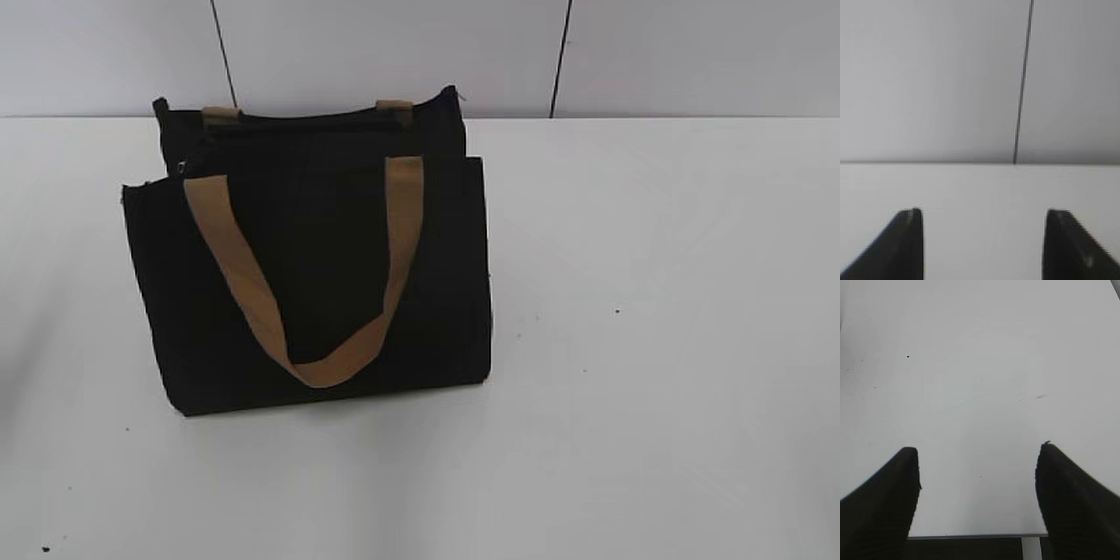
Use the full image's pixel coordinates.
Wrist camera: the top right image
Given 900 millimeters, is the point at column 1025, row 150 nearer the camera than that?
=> Yes
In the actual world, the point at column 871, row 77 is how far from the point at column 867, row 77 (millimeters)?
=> 5
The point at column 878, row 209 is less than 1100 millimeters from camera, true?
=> Yes
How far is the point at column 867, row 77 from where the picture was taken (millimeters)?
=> 562
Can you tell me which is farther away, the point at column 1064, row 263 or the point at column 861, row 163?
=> point at column 861, row 163
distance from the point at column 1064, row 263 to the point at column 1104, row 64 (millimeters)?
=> 500
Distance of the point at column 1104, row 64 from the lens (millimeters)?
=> 567
